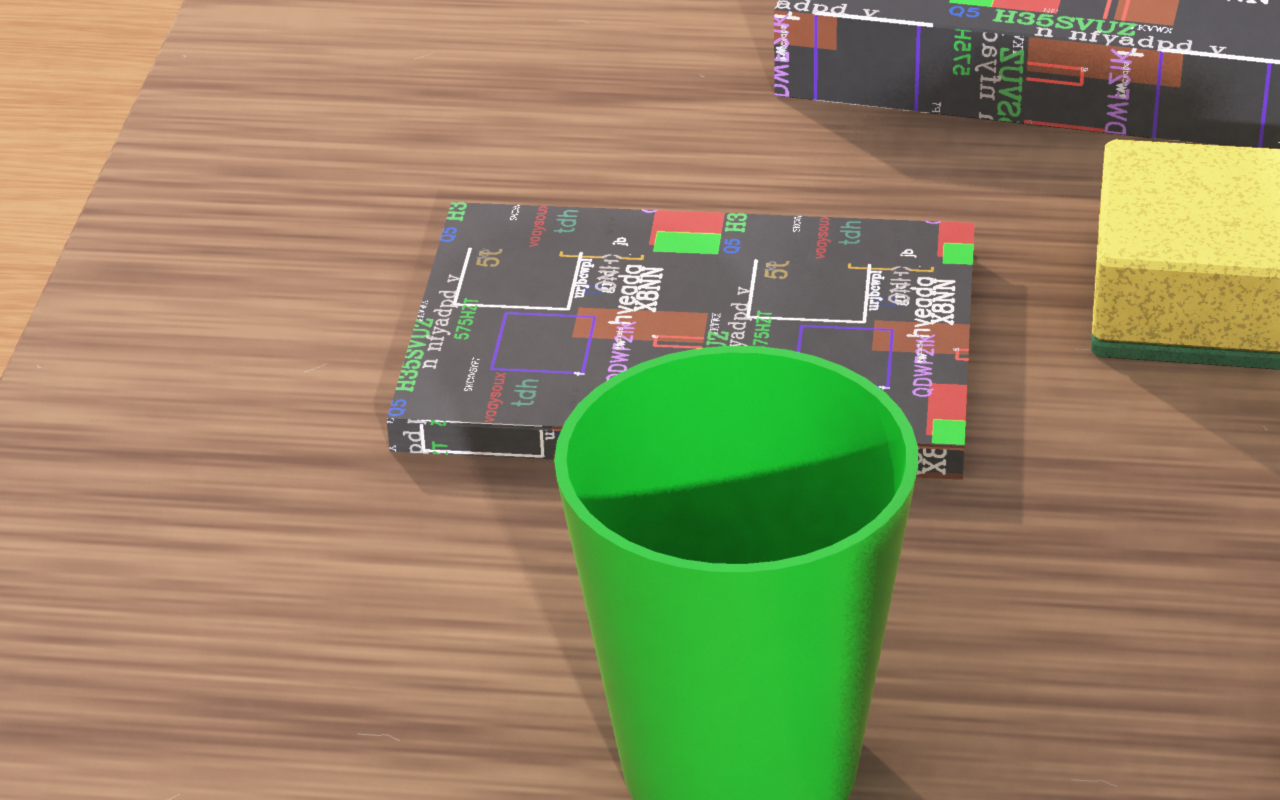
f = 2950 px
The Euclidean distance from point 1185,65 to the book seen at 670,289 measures 209 mm.
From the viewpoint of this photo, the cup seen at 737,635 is 725 mm away.
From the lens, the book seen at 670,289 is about 970 mm away.
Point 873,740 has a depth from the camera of 817 mm.
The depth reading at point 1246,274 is 926 mm.
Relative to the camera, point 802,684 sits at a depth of 743 mm.
